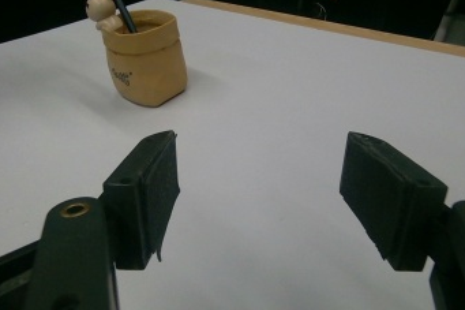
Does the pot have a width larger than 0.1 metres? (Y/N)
N.
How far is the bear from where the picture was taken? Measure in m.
Somewhere near 0.273 metres.
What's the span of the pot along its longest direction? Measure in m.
Estimated 0.107 metres.
